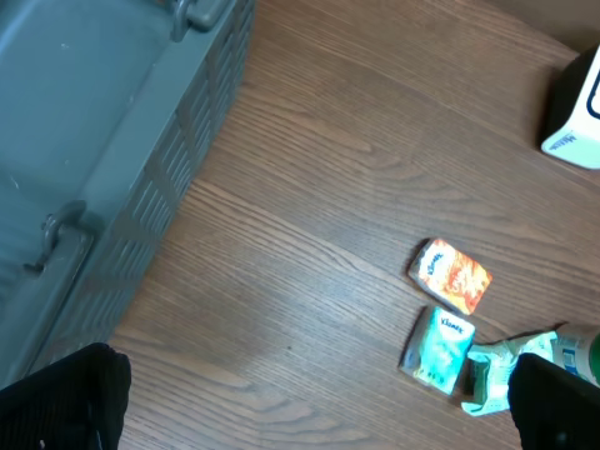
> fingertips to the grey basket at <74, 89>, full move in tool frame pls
0.238 metres to the left, then 0.019 metres up, then 0.341 metres forward
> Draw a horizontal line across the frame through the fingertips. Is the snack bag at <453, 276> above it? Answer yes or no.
Yes
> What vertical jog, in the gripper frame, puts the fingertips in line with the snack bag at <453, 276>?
0.161 metres down
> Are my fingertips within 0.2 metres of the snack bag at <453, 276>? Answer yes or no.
No
